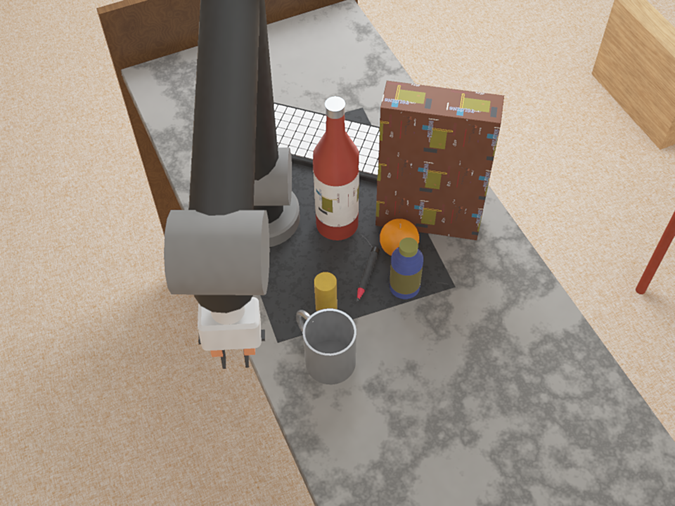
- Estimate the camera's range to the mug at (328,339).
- 1.41 meters
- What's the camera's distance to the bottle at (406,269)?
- 1.39 meters
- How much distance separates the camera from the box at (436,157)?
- 1.37 meters
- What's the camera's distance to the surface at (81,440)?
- 2.15 meters
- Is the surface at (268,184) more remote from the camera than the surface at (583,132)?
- No
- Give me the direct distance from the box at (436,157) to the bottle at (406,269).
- 0.19 meters
